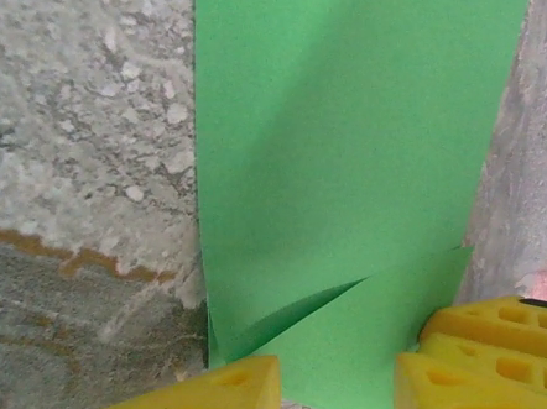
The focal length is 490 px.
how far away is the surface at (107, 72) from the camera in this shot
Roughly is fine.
~7 cm
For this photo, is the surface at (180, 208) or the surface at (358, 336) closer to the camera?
the surface at (180, 208)
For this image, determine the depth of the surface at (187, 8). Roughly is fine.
~7 cm
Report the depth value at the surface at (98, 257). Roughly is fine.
~8 cm
